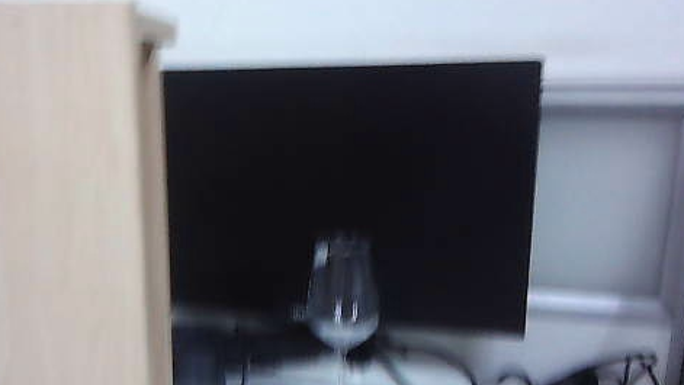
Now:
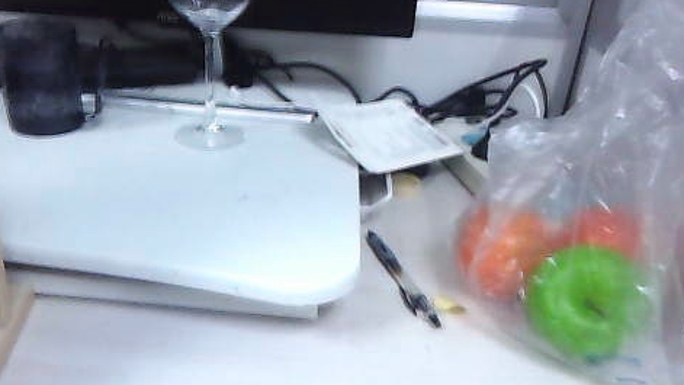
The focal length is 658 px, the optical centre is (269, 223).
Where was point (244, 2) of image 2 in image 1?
[371, 320]
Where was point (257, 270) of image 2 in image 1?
out of view
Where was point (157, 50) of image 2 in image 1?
[286, 333]
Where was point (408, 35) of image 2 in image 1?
[521, 330]
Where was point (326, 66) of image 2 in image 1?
[441, 346]
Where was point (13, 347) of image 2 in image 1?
out of view
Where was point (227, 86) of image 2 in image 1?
[349, 368]
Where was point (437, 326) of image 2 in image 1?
out of view
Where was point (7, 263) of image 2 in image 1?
out of view
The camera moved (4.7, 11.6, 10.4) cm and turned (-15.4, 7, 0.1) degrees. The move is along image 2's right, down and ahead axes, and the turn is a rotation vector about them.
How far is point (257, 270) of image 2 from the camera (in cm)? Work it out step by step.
In image 1: out of view, so can't triangulate
Depth: about 46.7 cm
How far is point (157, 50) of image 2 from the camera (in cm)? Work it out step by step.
In image 1: (286, 333)
Lens distortion: small
Corrected for the turn = (286, 333) rotated by (15.4, -7, -0.1) degrees = (205, 155)
Disparity in y = 155 - 50 = 105 px
Pixels from centre = 155 - 223 = -68 px
Depth = (focal length * move down - pixels from centre * move ahead) / disparity = (658 * 11.6 - (-68) * 10.4) / 105 = (7632.8 - (-707.2)) / 105 = 8340 / 105 = 79.4 cm
